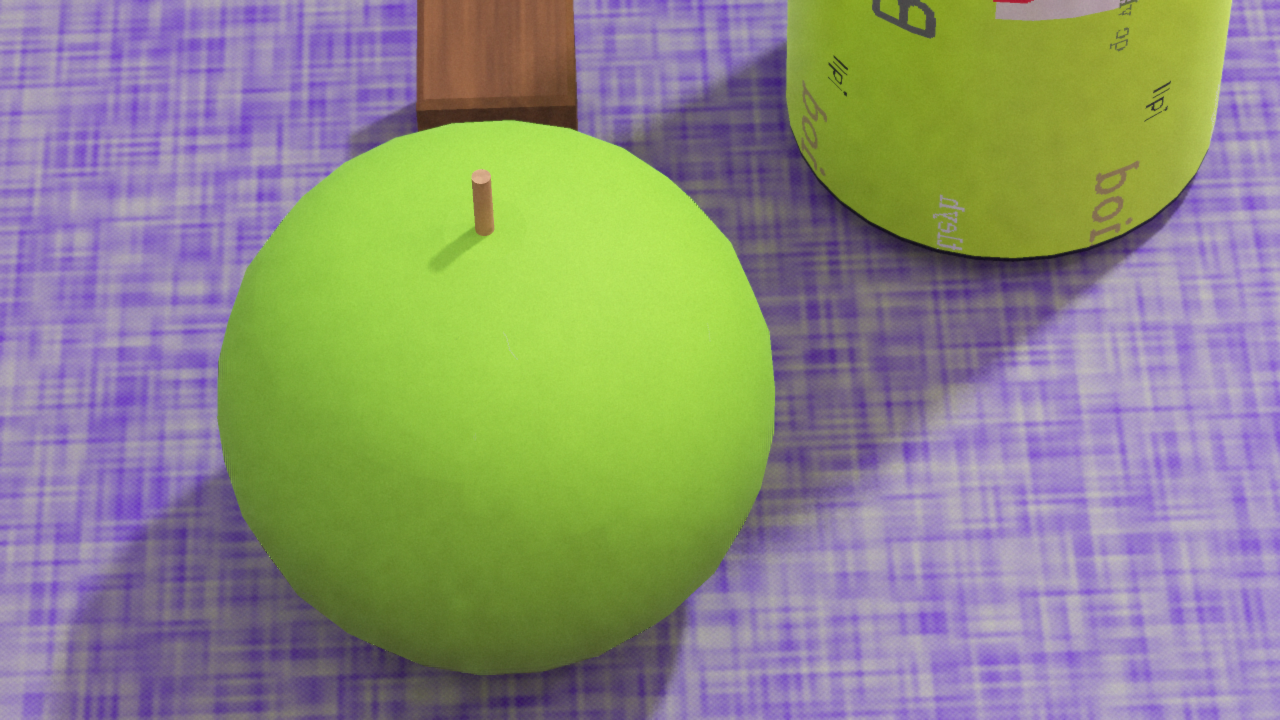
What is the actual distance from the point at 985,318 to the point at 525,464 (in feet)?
0.37

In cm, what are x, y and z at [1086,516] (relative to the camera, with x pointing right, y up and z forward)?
(6.4, -2.2, 58.4)

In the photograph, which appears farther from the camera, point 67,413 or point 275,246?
point 67,413

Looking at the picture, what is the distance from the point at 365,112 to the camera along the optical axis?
25.05 inches

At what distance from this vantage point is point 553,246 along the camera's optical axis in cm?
52.7

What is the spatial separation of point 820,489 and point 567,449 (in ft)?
0.25

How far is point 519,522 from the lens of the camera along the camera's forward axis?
52.1 centimetres

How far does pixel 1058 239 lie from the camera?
60.6 centimetres

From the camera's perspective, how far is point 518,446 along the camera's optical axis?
1.702 feet

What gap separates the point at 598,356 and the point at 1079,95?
0.10 meters

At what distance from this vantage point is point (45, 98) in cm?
63.9

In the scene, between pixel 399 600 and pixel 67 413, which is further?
pixel 67 413

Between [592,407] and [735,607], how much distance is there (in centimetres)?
6.5

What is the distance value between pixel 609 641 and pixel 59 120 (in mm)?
147

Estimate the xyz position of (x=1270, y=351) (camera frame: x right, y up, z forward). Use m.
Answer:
(0.093, 0.001, 0.603)

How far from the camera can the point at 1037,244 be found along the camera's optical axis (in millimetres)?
607

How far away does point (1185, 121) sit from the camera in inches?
23.72

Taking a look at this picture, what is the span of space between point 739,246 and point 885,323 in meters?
0.03

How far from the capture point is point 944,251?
24.02 inches

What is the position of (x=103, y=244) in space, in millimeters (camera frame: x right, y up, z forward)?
(-82, 18, 620)

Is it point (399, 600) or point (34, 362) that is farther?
point (34, 362)
